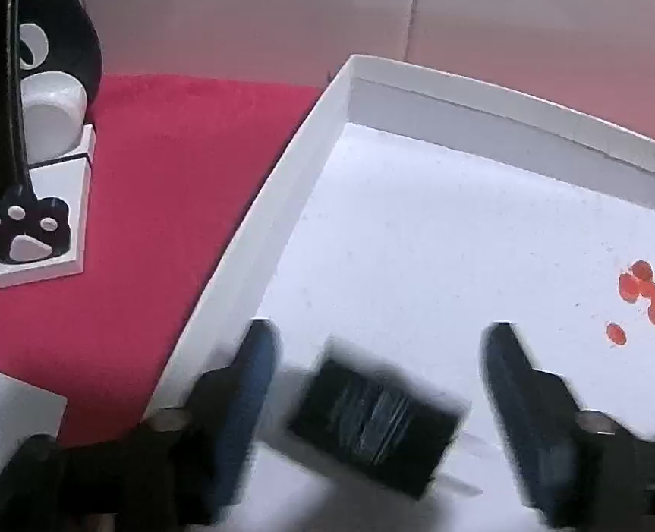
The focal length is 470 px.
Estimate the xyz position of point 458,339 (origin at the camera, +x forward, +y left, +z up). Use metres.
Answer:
(0.175, -0.050, -0.029)

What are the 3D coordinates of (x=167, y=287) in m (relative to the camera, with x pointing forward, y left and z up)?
(0.186, 0.066, -0.010)

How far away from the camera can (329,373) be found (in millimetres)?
144

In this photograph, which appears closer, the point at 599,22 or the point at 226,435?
the point at 226,435

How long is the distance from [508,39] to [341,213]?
0.443 feet

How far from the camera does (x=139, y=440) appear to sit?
7.5 centimetres

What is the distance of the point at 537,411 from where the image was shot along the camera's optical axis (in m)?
0.079

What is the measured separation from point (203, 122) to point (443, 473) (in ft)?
0.673

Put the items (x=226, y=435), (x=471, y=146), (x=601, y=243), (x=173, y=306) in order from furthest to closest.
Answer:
(x=471, y=146) → (x=601, y=243) → (x=173, y=306) → (x=226, y=435)

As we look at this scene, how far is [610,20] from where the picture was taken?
0.644 feet

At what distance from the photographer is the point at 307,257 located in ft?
0.639

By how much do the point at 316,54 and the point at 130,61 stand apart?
0.388 ft

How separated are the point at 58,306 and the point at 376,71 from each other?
183 millimetres

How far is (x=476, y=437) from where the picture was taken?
6.02 inches

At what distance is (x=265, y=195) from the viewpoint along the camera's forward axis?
6.32 inches

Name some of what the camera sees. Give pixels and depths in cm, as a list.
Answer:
- white tray (324, 120): 20.1 cm
- cat-shaped stand (43, 150): 20.0 cm
- black spool (377, 427): 13.4 cm

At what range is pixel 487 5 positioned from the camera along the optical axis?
0.206m

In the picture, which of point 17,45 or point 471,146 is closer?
point 17,45
